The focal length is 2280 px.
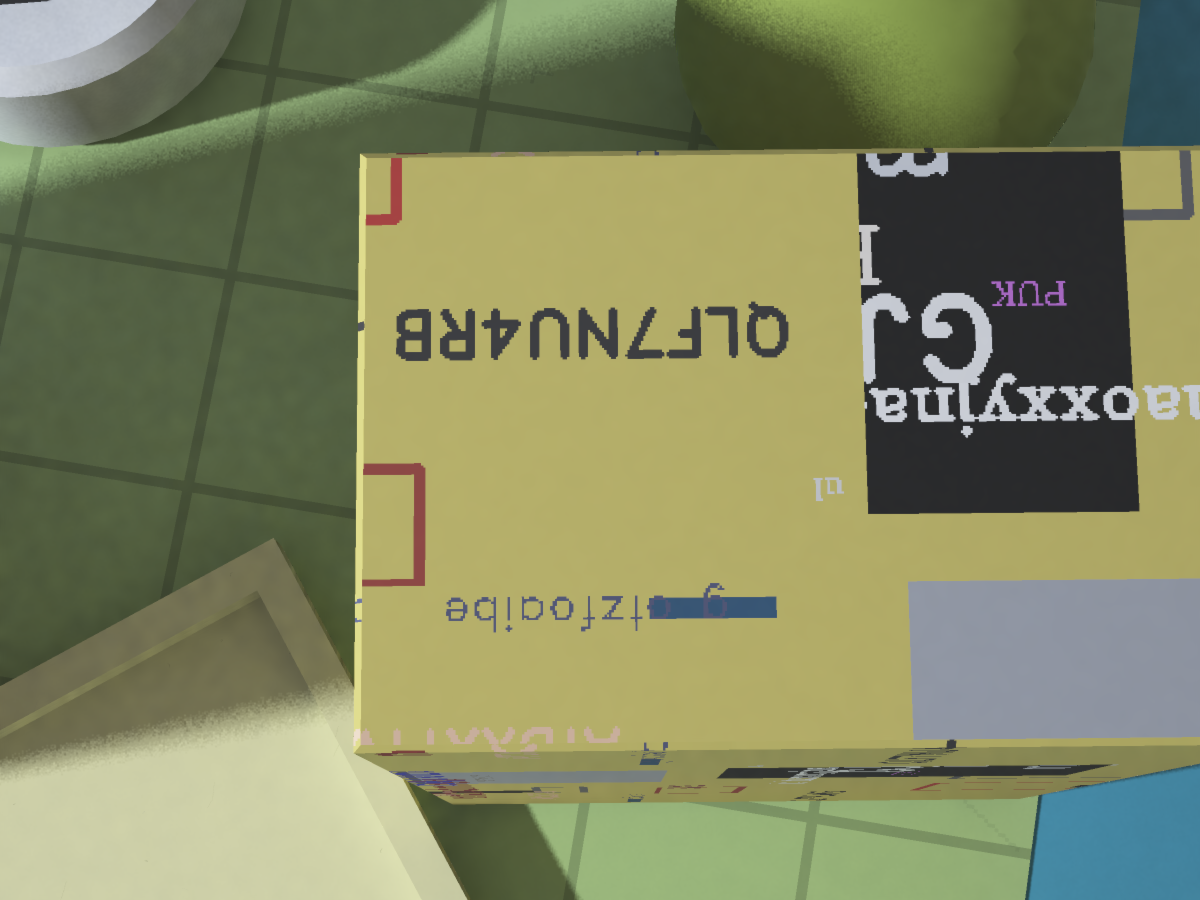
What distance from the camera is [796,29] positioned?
36.0 centimetres

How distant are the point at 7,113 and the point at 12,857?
12.9 cm

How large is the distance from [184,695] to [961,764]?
0.558 ft

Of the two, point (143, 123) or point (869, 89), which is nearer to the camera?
point (869, 89)

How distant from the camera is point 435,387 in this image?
9.62 inches

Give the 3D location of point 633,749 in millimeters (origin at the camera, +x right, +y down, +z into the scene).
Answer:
(4, 31, 238)

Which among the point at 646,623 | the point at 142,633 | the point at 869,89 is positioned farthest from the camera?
the point at 142,633

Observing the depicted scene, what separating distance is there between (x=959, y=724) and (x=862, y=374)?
3.9 centimetres

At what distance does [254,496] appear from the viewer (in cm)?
40.8

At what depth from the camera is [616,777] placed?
0.982ft

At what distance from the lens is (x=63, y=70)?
0.39 m

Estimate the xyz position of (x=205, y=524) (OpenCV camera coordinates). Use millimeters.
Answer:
(-71, 13, 407)

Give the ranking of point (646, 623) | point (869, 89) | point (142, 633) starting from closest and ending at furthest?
point (646, 623) → point (869, 89) → point (142, 633)

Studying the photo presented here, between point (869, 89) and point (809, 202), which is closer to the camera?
point (809, 202)

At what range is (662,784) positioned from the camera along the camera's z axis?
1.058 feet

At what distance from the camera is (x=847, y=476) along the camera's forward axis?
0.24 meters

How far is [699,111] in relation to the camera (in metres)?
0.39

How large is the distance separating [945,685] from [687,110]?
20.4cm

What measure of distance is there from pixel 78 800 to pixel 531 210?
0.19 meters

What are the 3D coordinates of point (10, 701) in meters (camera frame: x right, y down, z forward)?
(-0.101, 0.043, 0.391)

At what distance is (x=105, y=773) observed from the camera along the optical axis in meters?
0.40
